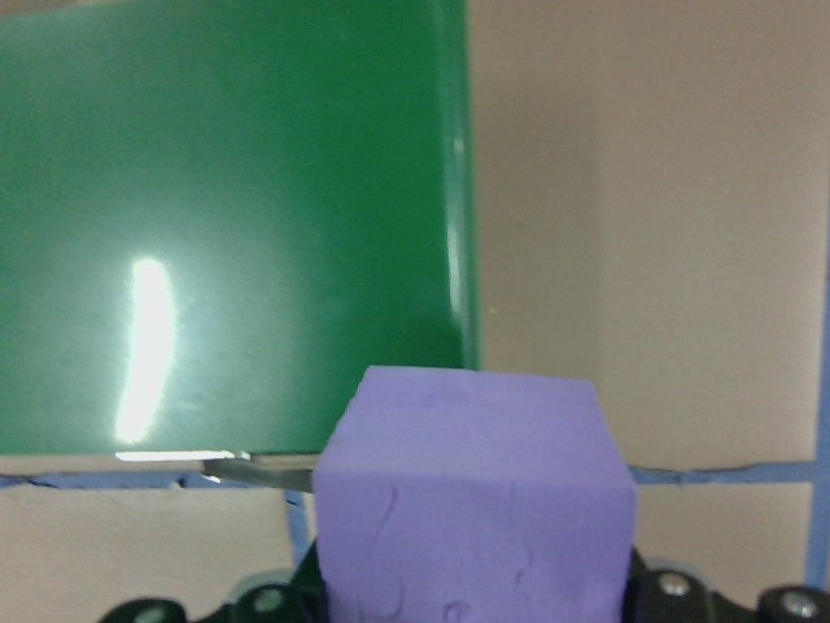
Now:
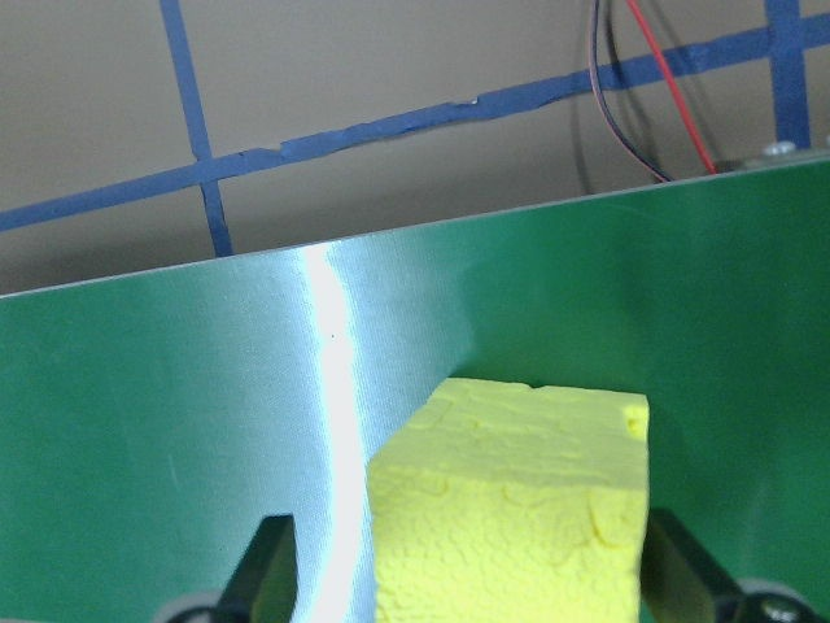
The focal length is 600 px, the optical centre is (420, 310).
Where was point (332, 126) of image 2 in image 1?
out of view
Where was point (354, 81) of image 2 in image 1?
out of view
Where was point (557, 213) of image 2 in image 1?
out of view
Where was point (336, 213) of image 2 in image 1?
out of view
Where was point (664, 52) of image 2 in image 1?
out of view
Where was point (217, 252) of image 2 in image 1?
out of view
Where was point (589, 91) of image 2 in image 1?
out of view
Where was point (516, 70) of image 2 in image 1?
out of view
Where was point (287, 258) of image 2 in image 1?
out of view
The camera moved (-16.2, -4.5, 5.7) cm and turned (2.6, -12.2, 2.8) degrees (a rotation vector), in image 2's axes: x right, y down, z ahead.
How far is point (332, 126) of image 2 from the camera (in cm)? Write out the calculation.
Same point in image 1: out of view, so can't triangulate
Depth by eye ≈ 25.5 cm
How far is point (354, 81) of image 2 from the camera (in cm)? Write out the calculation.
Same point in image 1: out of view, so can't triangulate
Depth by eye ≈ 24.8 cm
